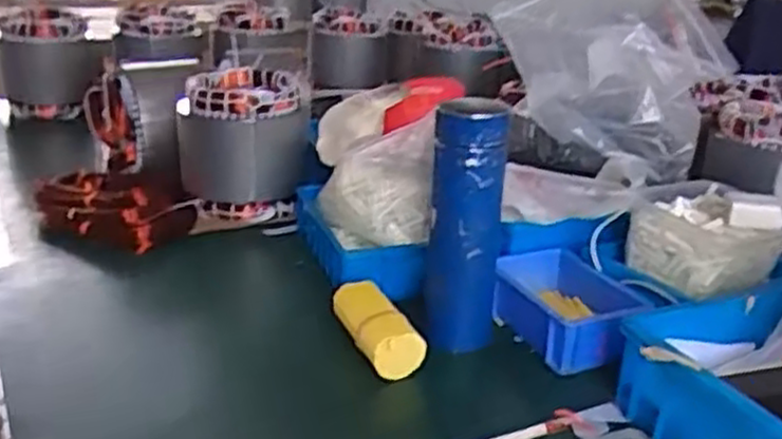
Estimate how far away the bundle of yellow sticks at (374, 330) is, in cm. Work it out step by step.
Edges: (344, 283), (412, 373)
Physical span: about 10.0 cm
Span in pixels = sqrt((412 - 344)^2 + (373 - 283)^2) = 113 px
Focal length: about 820 px
Distance = focal length * physical span / span in pixels = 820 * 10.0 / 113 = 72.6 cm
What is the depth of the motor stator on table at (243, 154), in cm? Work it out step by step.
Edges: (258, 66), (258, 224)
Physical span: about 19.9 cm
Span in pixels = 224 - 66 = 158 px
Distance = focal length * physical span / span in pixels = 820 * 19.9 / 158 = 103.3 cm
